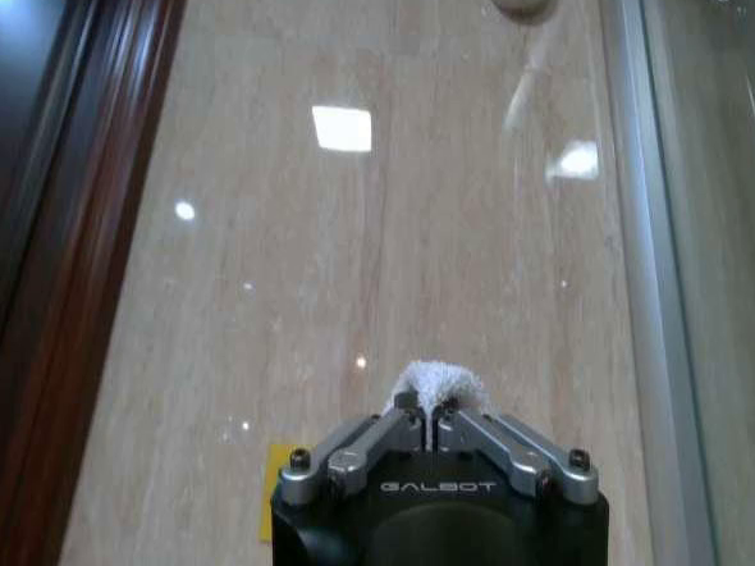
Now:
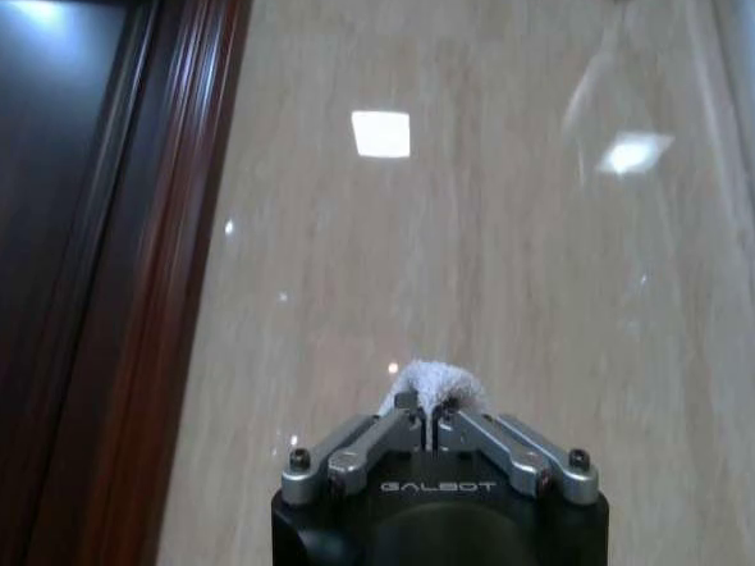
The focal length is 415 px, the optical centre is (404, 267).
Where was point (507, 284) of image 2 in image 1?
[404, 274]
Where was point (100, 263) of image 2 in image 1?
[33, 241]
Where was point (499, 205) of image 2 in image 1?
[403, 203]
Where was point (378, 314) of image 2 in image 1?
[287, 296]
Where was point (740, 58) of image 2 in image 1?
[620, 85]
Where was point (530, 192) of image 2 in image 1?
[431, 193]
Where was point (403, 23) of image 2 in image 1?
[327, 33]
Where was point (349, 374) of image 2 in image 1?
[258, 348]
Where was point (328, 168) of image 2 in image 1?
[249, 162]
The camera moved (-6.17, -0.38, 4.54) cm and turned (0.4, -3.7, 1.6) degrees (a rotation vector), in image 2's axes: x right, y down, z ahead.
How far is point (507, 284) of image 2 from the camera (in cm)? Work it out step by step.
In image 1: (404, 274)
Lens distortion: small
Without the rotation = (404, 274) rotated by (-0.4, 3.7, -1.6) degrees = (431, 277)
Parallax in x = 431 - 507 = -76 px
Pixels from centre = 431 - 404 = 27 px
Depth = (focal length * move right - pixels from centre * move ahead) / parallax = (415 * (-6.17) - 27 * 4.54) / (-76) = (-2560.55 - 122.58) / (-76) = -2683.13 / (-76) = 35.3 cm
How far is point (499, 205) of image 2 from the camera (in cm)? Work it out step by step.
In image 1: (403, 203)
Lens distortion: small, but non-square pixels can throw off triangulation
Depth ~ 37.5 cm
